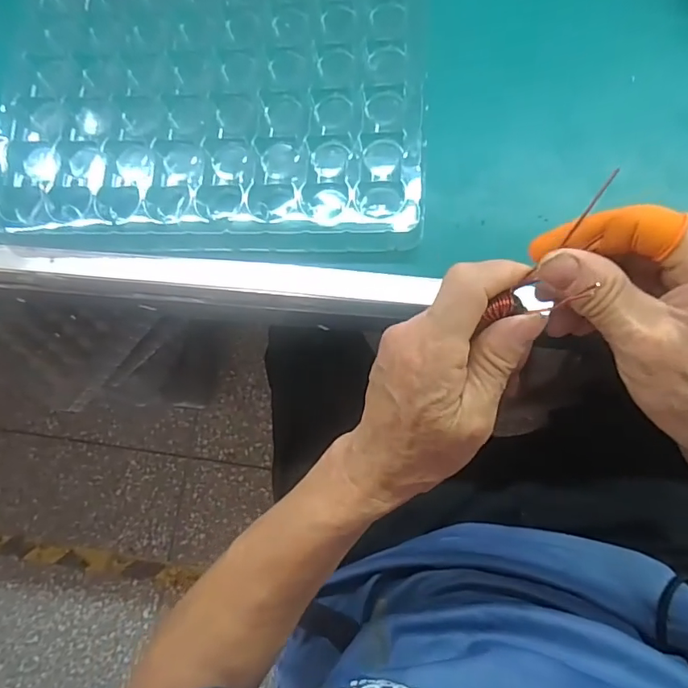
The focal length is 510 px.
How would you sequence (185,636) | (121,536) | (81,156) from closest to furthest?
(185,636) < (81,156) < (121,536)

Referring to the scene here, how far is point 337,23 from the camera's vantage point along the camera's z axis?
0.350m

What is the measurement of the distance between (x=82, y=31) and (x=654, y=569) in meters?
0.588

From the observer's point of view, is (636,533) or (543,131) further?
(636,533)

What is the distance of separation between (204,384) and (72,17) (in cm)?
72.6

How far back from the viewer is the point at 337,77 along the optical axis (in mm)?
343

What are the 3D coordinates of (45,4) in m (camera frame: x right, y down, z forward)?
(-0.217, -0.246, 0.376)

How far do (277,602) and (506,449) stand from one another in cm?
25.4

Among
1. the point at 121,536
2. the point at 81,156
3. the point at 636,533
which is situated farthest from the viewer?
the point at 121,536

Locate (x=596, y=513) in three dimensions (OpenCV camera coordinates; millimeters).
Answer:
(208, 140, 410)

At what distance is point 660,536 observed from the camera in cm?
39.1

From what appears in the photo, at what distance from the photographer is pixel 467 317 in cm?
21.6

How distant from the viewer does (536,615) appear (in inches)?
11.80

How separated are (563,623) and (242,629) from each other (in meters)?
0.184

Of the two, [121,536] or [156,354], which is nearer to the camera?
[156,354]

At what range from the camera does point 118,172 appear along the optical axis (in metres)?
0.347

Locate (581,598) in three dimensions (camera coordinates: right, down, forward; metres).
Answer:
(0.169, 0.182, 0.355)

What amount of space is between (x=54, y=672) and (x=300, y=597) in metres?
0.999

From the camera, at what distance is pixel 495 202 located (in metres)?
0.319

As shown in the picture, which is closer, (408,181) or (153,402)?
(408,181)

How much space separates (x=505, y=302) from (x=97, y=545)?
1065mm

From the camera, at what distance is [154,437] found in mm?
1056

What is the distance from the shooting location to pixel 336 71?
34.4 cm
